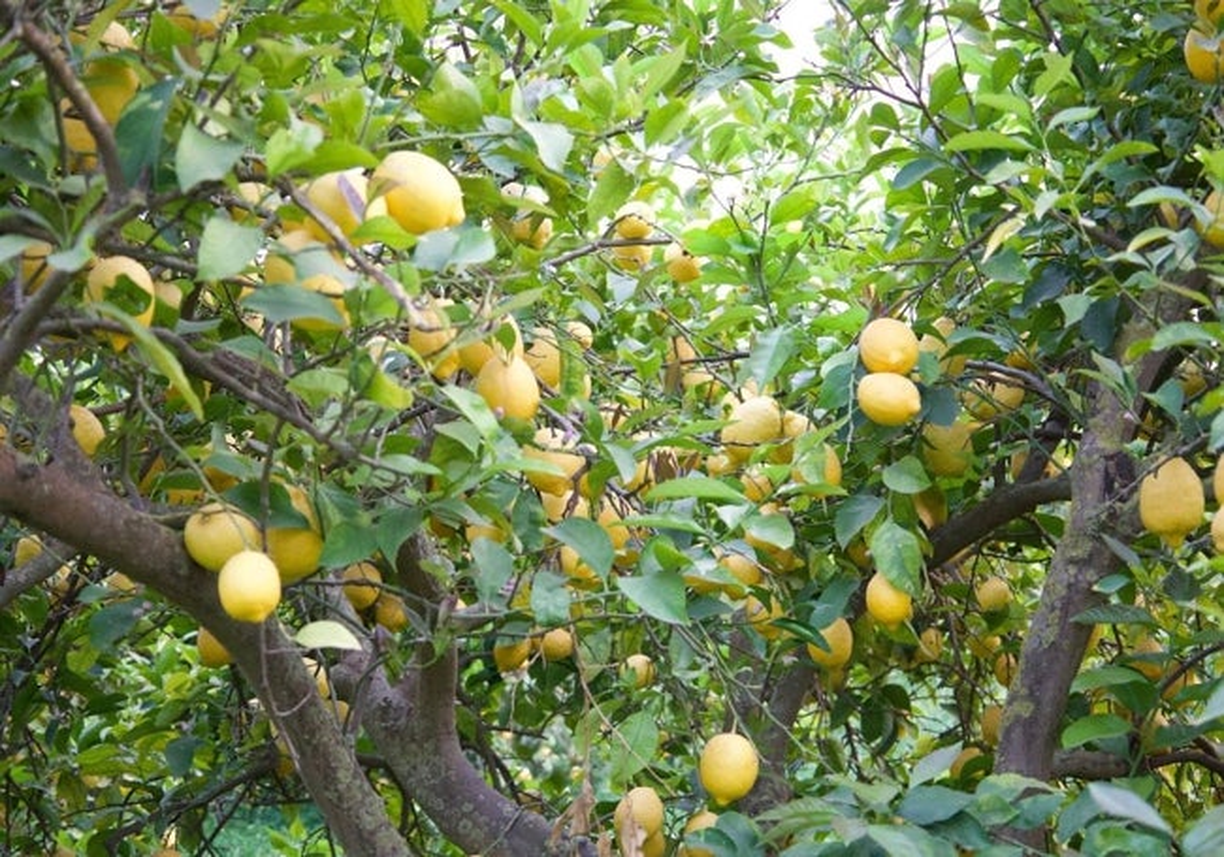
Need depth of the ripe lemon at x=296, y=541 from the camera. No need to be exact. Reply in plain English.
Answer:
The depth is 194 centimeters.
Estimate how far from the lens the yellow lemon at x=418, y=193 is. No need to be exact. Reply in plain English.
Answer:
173 centimeters or so.
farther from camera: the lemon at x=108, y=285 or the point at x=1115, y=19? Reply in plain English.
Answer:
The point at x=1115, y=19, it's more distant.
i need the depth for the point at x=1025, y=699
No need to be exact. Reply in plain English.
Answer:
245 centimeters.
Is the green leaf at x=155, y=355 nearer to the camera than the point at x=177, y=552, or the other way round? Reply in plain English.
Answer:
The green leaf at x=155, y=355 is closest.
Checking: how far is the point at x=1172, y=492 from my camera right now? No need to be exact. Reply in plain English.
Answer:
Approximately 225 centimeters.
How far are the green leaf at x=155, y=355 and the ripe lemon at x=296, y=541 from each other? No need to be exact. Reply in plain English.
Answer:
My estimate is 43 centimeters.
